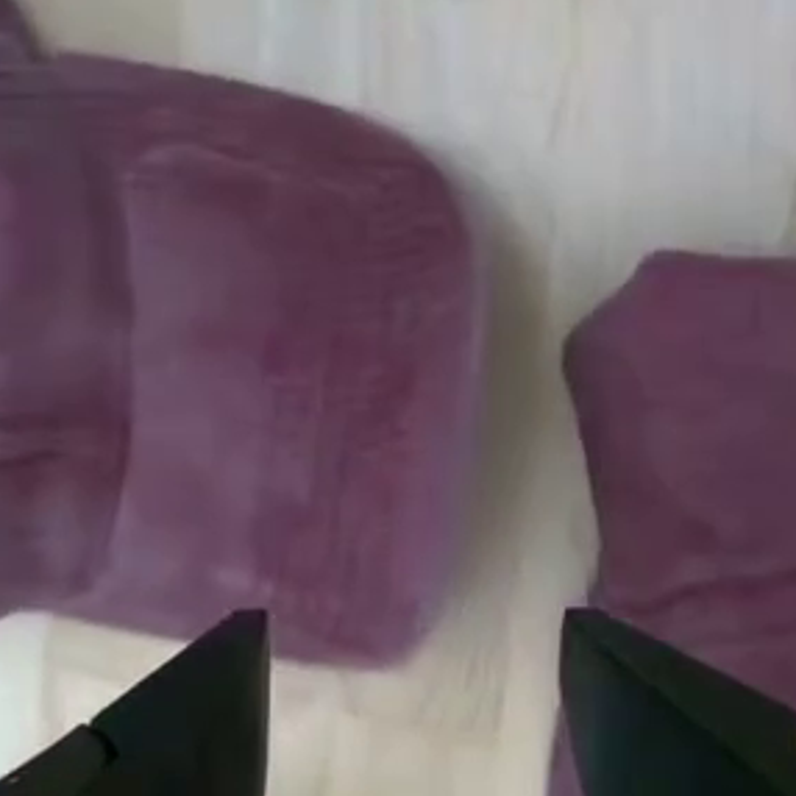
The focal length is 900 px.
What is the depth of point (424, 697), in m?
0.249
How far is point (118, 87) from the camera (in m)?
0.217
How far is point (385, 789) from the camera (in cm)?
26.3
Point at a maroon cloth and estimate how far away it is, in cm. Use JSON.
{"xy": [126, 265], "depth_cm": 21.8}
